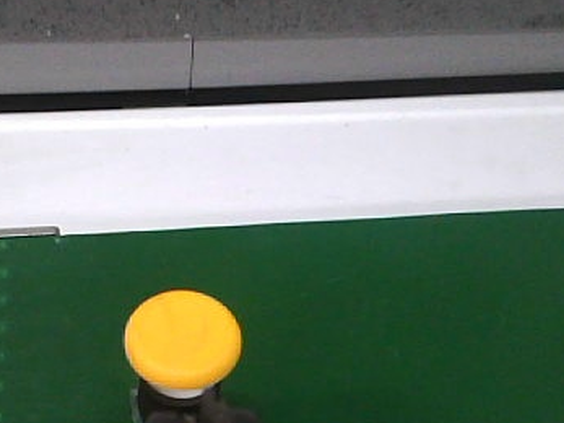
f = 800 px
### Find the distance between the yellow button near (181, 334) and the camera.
Roughly 26.4 cm

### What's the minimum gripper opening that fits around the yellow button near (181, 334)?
Roughly 3.9 cm

